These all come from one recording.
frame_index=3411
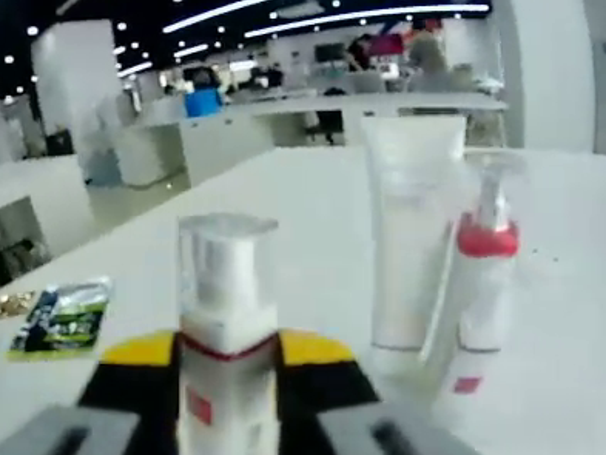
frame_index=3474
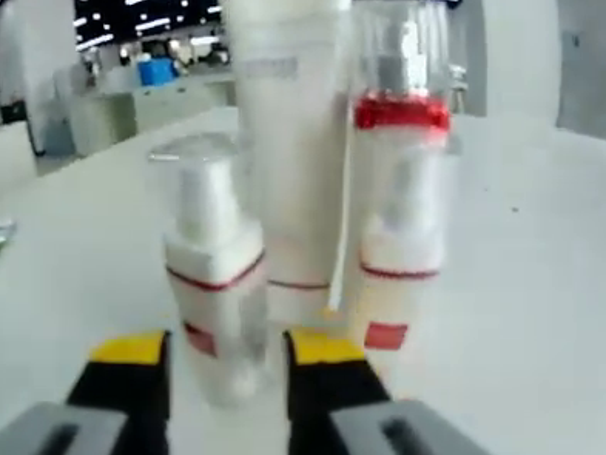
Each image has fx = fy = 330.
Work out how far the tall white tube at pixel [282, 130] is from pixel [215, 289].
Roughly 6.7 centimeters.
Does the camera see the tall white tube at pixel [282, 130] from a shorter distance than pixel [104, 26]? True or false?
True.
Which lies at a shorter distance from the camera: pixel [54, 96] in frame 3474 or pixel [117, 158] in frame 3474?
Pixel [117, 158] in frame 3474.
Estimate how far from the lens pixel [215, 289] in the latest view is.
Roughly 9.2 centimeters.
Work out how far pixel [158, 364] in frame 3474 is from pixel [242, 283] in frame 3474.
Roughly 3.7 centimeters.
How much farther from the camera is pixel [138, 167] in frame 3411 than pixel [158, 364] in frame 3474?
316.4 centimeters.
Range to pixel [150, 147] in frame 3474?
Roughly 58.3 centimeters.
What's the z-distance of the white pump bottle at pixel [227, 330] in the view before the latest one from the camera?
Roughly 9.1 centimeters.
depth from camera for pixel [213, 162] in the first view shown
Roughly 275.6 centimeters.
